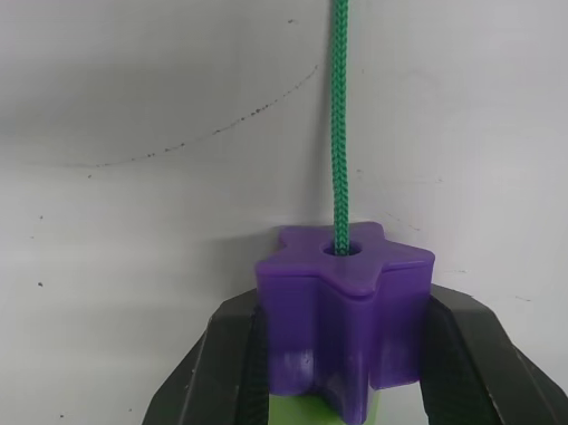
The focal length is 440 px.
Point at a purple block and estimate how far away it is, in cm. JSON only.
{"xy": [344, 315], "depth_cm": 7.6}
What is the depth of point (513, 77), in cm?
8.9
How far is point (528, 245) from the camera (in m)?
0.103
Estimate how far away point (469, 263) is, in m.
0.105
